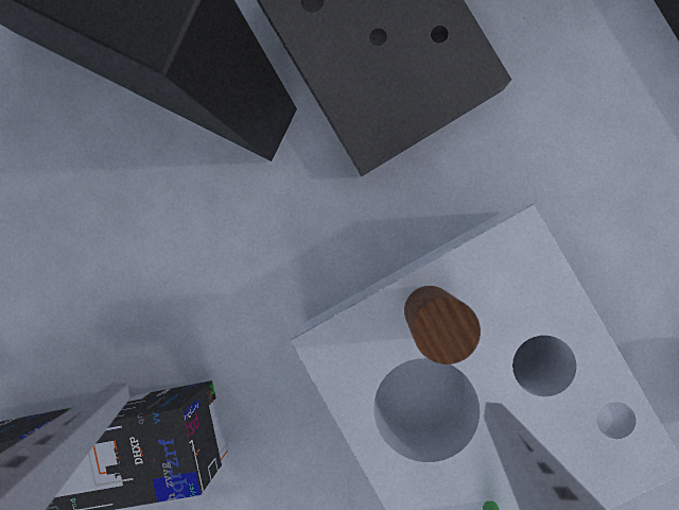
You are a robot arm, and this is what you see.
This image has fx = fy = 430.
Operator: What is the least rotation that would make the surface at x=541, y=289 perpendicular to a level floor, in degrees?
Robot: Around 90 deg.
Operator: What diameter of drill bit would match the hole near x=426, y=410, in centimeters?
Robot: Around 4.5 centimetres.
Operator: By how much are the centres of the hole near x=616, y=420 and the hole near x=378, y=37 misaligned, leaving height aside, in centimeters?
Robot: Around 19.9 centimetres.
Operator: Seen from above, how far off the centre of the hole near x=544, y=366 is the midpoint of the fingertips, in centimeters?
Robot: Around 8.8 centimetres.
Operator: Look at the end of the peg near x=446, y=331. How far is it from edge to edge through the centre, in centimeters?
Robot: Around 2.2 centimetres.
